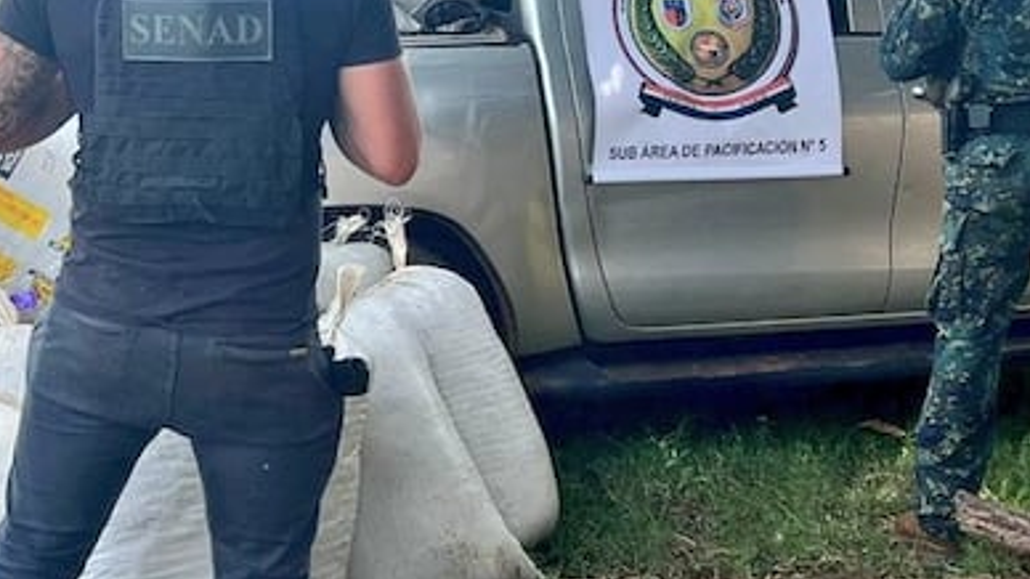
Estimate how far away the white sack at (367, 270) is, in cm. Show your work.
Edge pixels: (318, 272), (390, 272)
Real span ≈ 17.0 cm
Span in the image = 390 - 318 = 72 px
Focal length ≈ 1700 px
Distance = focal length * real span / span in the image = 1700 * 17.0 / 72 = 401.4 cm
